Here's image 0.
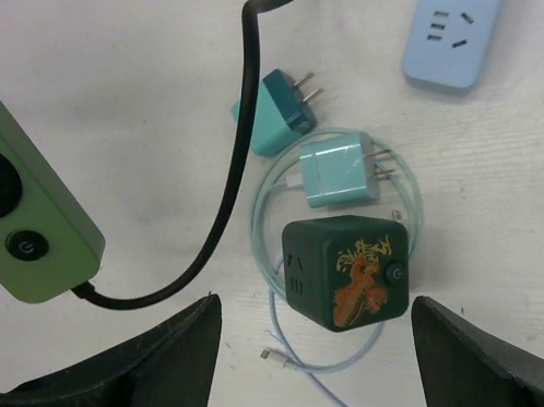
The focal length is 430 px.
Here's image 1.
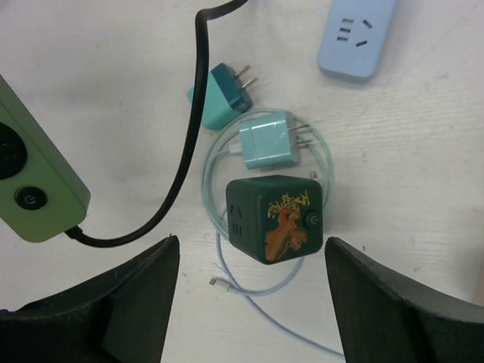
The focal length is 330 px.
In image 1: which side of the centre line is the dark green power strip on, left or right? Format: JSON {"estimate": "left"}
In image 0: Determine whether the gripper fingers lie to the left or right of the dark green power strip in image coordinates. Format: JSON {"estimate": "right"}
